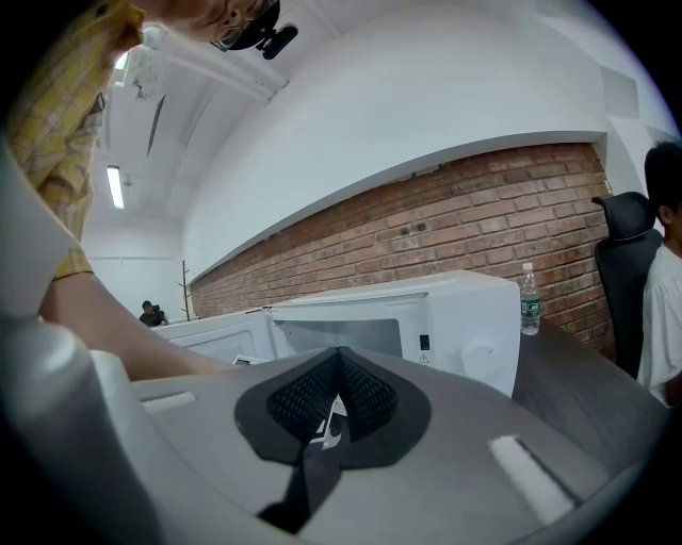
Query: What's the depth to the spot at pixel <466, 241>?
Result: Roughly 20.7 in.
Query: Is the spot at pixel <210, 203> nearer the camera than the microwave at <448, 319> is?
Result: no
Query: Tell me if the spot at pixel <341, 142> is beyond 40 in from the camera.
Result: no
